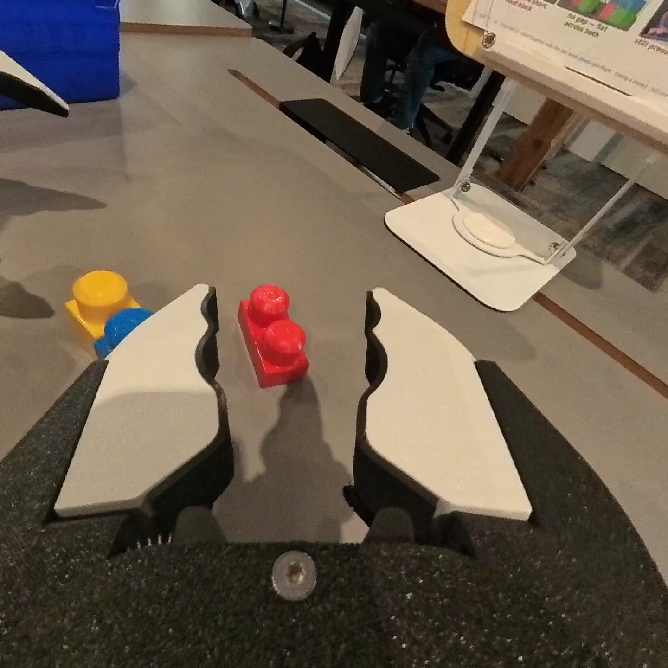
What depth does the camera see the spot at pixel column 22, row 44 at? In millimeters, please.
318
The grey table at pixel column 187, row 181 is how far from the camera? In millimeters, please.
362
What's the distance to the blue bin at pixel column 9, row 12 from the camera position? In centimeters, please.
29.5
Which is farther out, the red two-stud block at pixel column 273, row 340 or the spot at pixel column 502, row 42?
spot at pixel column 502, row 42
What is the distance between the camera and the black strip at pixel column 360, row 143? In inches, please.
21.2
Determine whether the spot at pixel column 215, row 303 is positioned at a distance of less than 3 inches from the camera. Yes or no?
No
